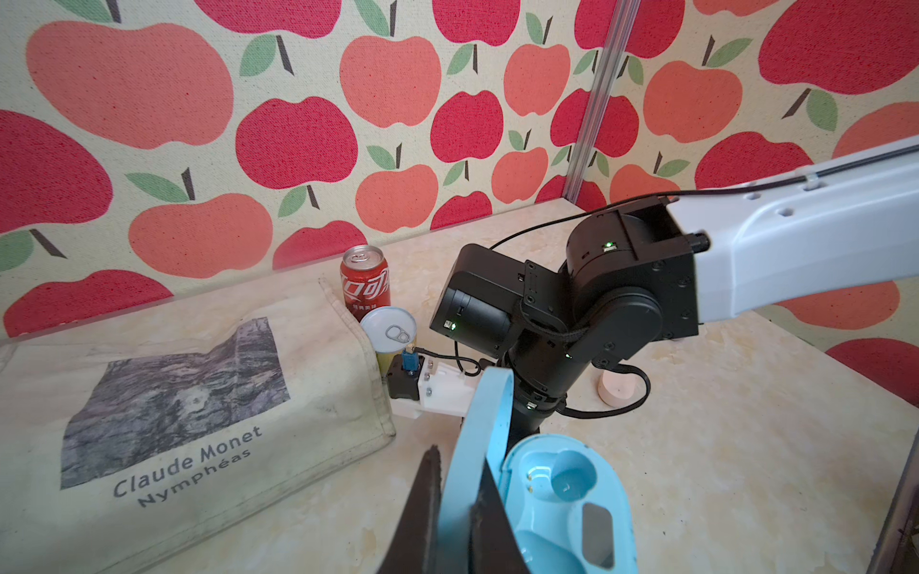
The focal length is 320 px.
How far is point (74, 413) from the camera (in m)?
0.286
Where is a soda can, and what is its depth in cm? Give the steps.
Position in the image: (365, 268)
Endpoints: (342, 285), (388, 279)
Size in the image = √((388 − 342)² + (285 − 279)²) = 46 px
Real size ≈ 6.0 cm
Distance = focal length × real size ÷ size in the image = 320 × 6.0 ÷ 46 = 41.7 cm
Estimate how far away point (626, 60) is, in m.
0.748
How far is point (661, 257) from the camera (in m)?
0.171
